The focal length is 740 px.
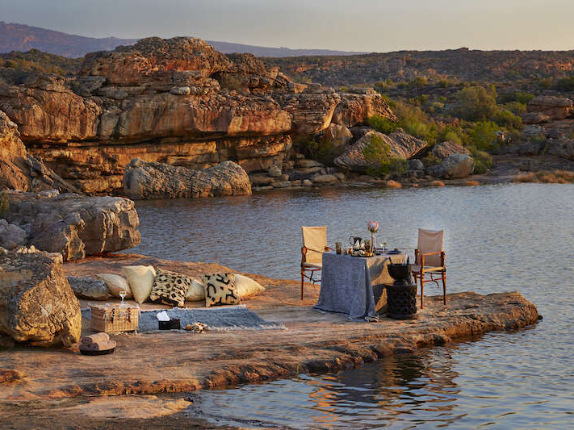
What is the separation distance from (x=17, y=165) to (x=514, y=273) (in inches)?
729

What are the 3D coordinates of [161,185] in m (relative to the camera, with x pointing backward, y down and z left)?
(-34.04, -1.34, 5.78)

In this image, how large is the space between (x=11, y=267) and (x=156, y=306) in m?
2.91

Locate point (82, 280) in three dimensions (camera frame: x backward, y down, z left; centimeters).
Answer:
(-1060, 94, 294)

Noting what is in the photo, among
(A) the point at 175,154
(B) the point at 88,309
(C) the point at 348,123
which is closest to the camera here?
(B) the point at 88,309

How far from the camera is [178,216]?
26.0m

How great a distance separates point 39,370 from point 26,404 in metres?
1.01

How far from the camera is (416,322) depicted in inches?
371

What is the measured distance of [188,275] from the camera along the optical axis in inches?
488

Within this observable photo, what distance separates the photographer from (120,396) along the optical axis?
6498 millimetres

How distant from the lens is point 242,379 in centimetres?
732

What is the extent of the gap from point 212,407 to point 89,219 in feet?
29.6

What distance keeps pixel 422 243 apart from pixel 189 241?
10188mm

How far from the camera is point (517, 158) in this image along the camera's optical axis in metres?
47.3

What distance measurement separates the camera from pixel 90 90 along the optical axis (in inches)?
1420

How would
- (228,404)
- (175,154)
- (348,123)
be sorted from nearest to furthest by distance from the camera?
(228,404) < (175,154) < (348,123)

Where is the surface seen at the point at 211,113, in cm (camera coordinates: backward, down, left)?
(-3709, -511, 382)

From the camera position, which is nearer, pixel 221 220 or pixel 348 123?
pixel 221 220

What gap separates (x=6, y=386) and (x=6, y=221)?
28.8 feet

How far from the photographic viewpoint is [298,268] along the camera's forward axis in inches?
588

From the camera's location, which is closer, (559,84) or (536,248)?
(536,248)

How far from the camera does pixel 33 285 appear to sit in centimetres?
762

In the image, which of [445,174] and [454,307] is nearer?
[454,307]
